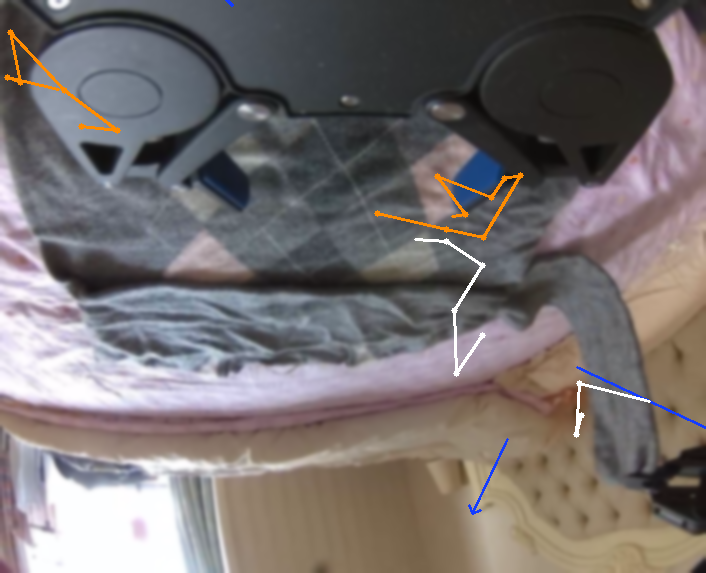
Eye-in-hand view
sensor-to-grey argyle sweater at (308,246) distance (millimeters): 208
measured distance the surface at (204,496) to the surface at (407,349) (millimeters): 2119
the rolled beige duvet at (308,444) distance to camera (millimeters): 651
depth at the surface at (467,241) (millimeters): 235
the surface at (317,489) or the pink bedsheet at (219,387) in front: pink bedsheet at (219,387)
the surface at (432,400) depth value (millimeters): 747
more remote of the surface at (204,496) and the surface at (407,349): surface at (204,496)
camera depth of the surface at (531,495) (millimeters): 1035
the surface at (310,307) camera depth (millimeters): 264
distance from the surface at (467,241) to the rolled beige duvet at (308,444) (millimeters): 591
